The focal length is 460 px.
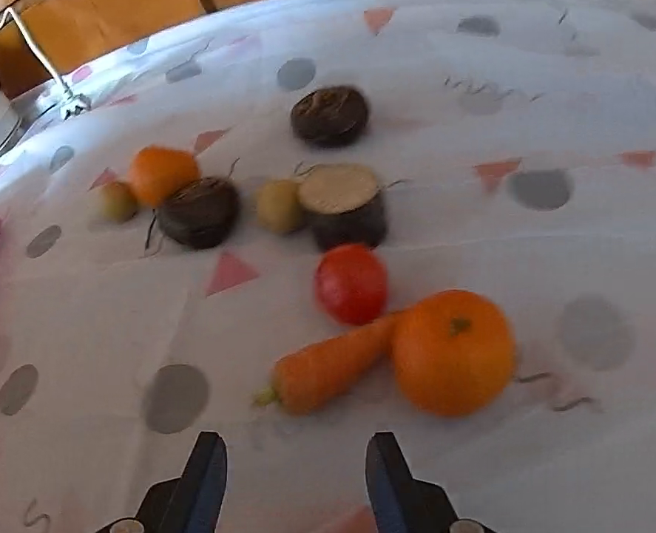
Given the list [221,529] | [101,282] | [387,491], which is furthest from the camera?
[101,282]

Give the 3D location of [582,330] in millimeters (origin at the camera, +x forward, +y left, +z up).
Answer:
(146, -92, -20)

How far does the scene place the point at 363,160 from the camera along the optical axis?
237 mm

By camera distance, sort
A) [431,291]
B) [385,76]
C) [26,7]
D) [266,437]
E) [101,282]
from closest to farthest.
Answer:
[266,437] < [431,291] < [101,282] < [385,76] < [26,7]

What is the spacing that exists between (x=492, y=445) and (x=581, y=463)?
1.20 inches

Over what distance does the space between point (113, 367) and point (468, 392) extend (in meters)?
0.150

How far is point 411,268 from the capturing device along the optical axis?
0.599ft

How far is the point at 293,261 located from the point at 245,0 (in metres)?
0.355

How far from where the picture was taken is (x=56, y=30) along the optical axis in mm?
433

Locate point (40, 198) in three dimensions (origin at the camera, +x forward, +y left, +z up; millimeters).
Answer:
(316, 231, 62)

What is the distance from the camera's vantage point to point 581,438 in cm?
12.0

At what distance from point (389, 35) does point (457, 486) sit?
0.289 metres

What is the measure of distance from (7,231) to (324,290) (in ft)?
0.969

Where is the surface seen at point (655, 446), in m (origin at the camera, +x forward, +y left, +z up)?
(0.110, -0.107, -0.053)

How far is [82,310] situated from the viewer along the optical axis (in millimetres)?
215

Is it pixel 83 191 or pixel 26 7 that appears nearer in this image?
pixel 83 191

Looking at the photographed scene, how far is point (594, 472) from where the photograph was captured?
0.368 ft

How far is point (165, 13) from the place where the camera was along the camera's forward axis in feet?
1.389

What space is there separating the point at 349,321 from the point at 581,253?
100mm

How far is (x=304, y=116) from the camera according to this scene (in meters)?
0.245

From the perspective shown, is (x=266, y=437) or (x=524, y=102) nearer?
(x=266, y=437)

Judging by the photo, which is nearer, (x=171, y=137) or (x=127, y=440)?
(x=127, y=440)

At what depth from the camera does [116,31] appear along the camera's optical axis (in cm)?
44.0
